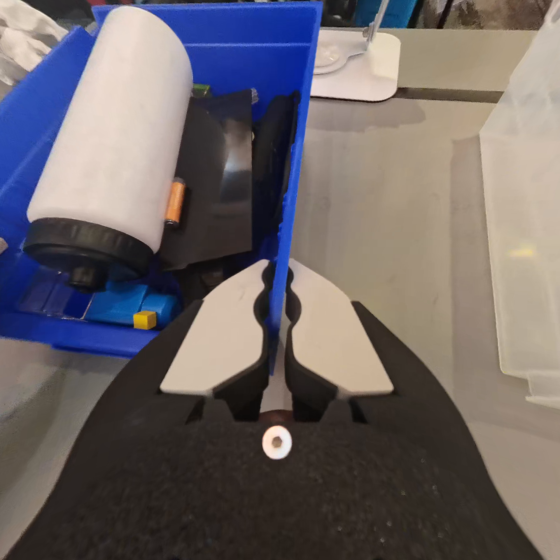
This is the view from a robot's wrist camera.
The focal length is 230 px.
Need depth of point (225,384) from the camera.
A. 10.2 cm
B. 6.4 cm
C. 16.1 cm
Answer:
B
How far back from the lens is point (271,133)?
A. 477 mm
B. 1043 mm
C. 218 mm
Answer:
C
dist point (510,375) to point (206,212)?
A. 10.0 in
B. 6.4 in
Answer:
A
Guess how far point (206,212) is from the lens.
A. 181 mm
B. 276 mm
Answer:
A
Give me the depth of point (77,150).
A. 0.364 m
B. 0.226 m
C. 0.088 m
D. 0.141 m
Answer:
D
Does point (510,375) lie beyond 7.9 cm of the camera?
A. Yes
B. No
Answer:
A
